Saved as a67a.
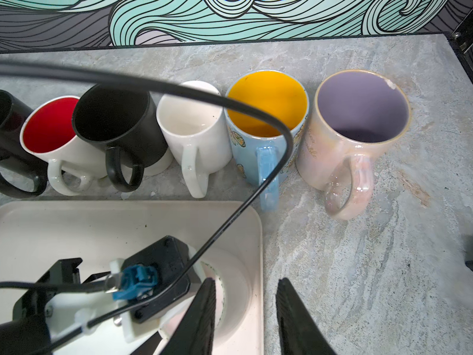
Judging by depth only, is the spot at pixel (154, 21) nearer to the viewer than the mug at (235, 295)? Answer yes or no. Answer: No
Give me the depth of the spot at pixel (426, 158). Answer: Close to 27.5 cm.
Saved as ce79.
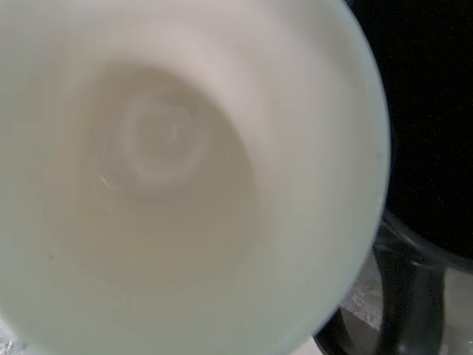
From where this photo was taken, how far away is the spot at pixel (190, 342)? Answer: About 6.7 cm.
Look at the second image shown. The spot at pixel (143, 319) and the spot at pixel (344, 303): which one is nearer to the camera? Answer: The spot at pixel (143, 319) is closer.
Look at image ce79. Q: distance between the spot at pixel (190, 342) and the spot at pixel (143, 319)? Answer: About 1.1 cm apart.
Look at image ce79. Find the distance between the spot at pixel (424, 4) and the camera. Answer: About 11.4 cm.
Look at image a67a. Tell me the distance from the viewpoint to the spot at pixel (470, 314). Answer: The depth is 20.3 cm.
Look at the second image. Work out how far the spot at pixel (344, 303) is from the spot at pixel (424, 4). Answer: Just about 13.1 cm.
